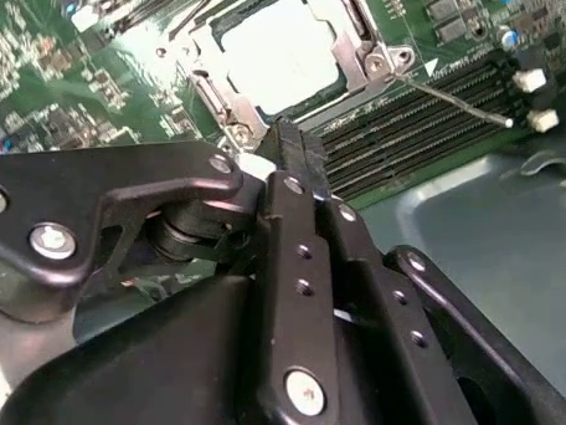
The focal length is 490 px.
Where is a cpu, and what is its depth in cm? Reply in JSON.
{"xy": [278, 50], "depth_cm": 21.3}
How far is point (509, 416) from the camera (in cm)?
8.6
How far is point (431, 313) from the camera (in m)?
0.105
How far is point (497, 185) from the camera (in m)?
0.222
